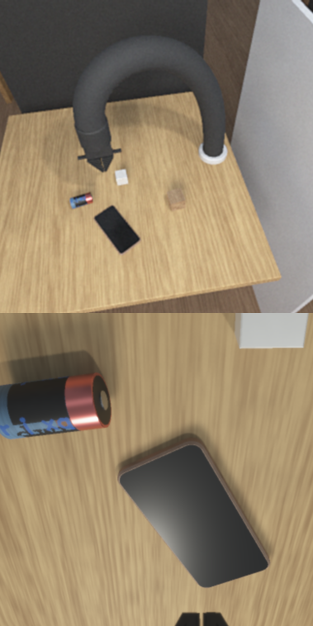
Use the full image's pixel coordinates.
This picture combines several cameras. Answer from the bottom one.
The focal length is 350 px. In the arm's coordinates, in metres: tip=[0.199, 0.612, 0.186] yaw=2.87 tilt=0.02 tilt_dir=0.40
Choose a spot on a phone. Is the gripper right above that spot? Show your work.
Phone: at (195, 513)
Where the gripper would land: (201, 413)
Offset right in the image ≈ -0.006 m
Offset up in the image ≈ -0.079 m
Image right, in the arm's axes = (cos(yaw), sin(yaw)) = (cos(2.87), sin(2.87)) = (-0.963, 0.268)
Image up, in the arm's axes = (-sin(yaw), cos(yaw)) = (-0.268, -0.963)
Move = offset right × image right + offset up × image up = -0.006 × (-0.963, 0.268) + (-0.079) × (-0.268, -0.963) = (0.027, 0.074) m
Target = tip + move = (0.199, 0.612) + (0.027, 0.074) = (0.226, 0.686) m
Length of the move = √(0.027² + 0.074²) = 0.079 m
Lined up (within 0.02 m)? 0.079 ≥ 0.02, so no
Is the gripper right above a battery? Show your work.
Battery: at (50, 406)
Where the gripper would land: (201, 413)
Offset right in the image ≈ -0.084 m
Offset up in the image ≈ 0.021 m
Image right, in the arm's axes = (cos(yaw), sin(yaw)) = (cos(2.87), sin(2.87)) = (-0.963, 0.268)
Image up, in the arm's axes = (-sin(yaw), cos(yaw)) = (-0.268, -0.963)
Move = offset right × image right + offset up × image up = -0.084 × (-0.963, 0.268) + 0.021 × (-0.268, -0.963) = (0.075, -0.043) m
Target = tip + move = (0.199, 0.612) + (0.075, -0.043) = (0.274, 0.569) m
Length of the move = √(0.075² + (-0.043)²) = 0.086 m
Lined up (within 0.02 m)? 0.086 ≥ 0.02, so no
